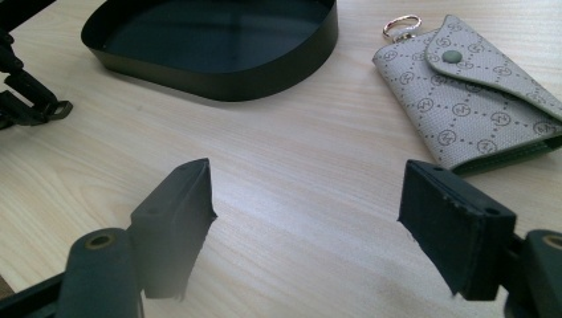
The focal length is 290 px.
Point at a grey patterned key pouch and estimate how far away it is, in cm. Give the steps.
Pixel: (484, 115)
Edges: (418, 131), (519, 66)
Size in pixels = sqrt((519 - 418)^2 + (131 - 66)^2) = 120 px
Physical size ≈ 6.3 cm
Distance = focal length * physical size / size in pixels = 290 * 6.3 / 120 = 15.2 cm
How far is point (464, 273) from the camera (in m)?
0.07
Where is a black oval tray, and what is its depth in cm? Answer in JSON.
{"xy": [225, 49], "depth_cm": 27.5}
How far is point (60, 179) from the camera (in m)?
0.23
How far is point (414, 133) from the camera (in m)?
0.18
